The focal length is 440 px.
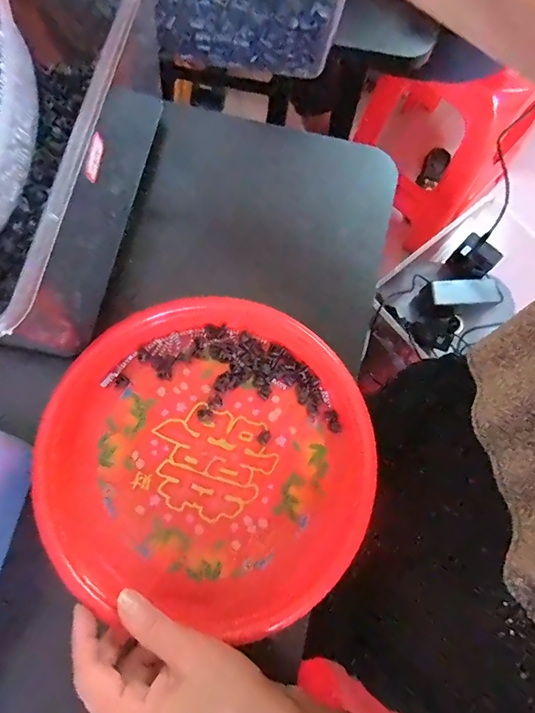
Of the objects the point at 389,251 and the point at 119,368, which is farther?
the point at 389,251

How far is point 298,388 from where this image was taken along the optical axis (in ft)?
1.160

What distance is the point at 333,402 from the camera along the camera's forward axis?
349mm

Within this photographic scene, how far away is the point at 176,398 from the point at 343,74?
0.454m

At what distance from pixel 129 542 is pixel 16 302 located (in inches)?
7.61

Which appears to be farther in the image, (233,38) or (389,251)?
(389,251)

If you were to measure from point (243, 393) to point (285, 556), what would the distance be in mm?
125

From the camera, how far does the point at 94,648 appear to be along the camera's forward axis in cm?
27.8

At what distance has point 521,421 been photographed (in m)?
0.248

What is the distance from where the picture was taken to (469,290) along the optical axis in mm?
807

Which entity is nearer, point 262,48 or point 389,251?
point 262,48

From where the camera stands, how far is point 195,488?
0.336 m

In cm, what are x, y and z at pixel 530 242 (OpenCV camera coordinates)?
(45.1, -19.6, 75.9)

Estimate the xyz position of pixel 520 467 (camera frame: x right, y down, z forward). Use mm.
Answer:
(144, 63, 252)

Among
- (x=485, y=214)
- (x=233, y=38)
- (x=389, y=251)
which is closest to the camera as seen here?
(x=233, y=38)

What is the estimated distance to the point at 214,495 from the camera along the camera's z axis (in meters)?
0.335

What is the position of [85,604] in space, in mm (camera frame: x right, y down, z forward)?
(-121, 165, 294)

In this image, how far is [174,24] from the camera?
40.6 centimetres

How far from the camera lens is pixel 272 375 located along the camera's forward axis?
0.355m

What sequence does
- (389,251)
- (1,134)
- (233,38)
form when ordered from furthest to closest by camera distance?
(389,251) → (233,38) → (1,134)

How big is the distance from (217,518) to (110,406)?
0.396ft

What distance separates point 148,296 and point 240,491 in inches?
19.44

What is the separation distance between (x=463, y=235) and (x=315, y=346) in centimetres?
60.3
